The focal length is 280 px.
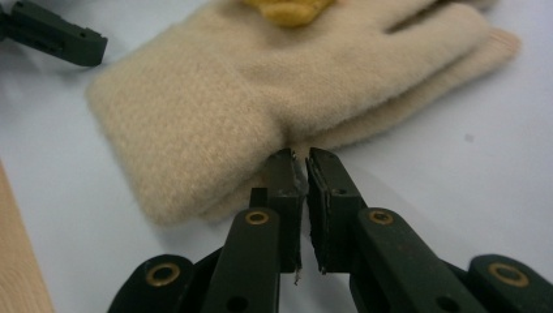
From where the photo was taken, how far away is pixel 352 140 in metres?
0.107

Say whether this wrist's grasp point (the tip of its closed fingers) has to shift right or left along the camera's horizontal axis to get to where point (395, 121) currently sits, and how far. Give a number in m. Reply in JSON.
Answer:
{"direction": "right", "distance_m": 0.038}

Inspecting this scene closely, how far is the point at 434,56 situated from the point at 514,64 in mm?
49

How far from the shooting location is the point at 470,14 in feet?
0.412

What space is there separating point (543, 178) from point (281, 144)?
10.1 centimetres

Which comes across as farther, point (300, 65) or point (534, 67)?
point (534, 67)

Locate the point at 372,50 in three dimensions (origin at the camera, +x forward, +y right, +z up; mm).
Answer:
(108, 37, 41)

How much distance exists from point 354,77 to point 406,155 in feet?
0.141

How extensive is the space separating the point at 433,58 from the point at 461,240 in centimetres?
6.9

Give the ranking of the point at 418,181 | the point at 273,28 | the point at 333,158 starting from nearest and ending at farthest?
the point at 333,158
the point at 418,181
the point at 273,28

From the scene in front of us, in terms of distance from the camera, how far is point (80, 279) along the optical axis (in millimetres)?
114

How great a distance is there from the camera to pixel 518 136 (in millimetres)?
116

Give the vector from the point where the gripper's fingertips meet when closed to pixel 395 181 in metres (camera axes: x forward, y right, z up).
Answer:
(0.002, 0.040, -0.004)

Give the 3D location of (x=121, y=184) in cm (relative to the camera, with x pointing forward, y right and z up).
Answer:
(13.3, -7.3, -1.3)

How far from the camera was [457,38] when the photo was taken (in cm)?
11.5

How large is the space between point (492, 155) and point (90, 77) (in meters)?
0.214

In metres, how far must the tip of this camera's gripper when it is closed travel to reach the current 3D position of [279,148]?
0.018

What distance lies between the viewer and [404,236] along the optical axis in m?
0.061

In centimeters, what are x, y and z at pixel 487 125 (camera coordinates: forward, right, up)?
(12.0, 9.0, 1.3)

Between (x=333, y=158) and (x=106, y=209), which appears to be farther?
(x=106, y=209)

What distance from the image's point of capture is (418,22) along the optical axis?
0.422 feet

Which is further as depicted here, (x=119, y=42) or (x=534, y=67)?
(x=119, y=42)

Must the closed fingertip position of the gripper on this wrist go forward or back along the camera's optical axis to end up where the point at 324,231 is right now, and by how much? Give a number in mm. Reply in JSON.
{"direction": "back", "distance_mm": 38}

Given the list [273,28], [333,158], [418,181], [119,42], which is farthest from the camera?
[119,42]

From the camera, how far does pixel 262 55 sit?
0.117 meters

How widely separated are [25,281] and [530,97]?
23.1 cm

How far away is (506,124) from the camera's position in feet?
0.392
